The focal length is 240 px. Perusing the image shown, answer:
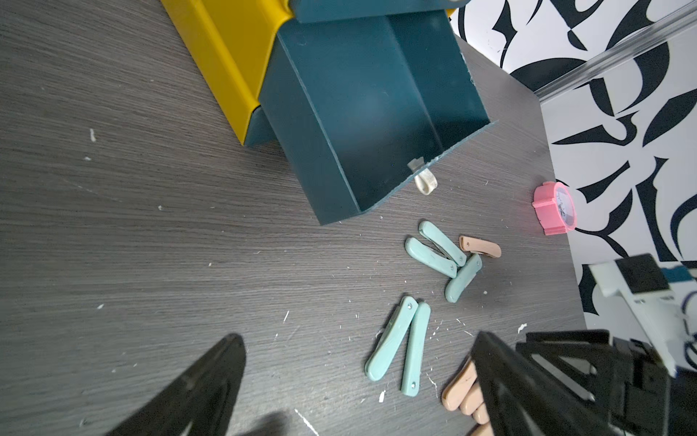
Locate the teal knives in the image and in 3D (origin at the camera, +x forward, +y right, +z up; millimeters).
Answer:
[415,346], at (290, 72, -153)

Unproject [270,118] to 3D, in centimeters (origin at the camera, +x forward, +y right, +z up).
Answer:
(17.4, -6.0, 6.1)

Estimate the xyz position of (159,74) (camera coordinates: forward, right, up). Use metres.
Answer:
(0.219, -0.176, 0.114)

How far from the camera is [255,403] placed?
0.672 ft

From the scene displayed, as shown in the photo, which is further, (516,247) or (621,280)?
(516,247)

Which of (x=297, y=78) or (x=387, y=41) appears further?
(x=387, y=41)

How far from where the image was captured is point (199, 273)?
20.4 centimetres

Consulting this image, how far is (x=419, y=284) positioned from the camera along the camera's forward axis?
32.6 centimetres

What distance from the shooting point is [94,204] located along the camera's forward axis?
0.591 ft

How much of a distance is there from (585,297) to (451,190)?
1.733ft

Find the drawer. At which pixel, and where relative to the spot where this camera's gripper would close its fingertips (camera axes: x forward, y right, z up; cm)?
(312, 165), offset (6.2, -2.7, 7.7)

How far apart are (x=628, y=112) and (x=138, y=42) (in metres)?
0.932

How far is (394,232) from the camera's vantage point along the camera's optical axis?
1.062 feet

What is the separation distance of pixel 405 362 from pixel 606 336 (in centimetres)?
20.1

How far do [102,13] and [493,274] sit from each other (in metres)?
0.562

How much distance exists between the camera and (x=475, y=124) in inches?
9.77

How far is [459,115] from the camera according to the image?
25.6 centimetres

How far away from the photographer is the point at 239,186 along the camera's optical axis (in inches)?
9.25
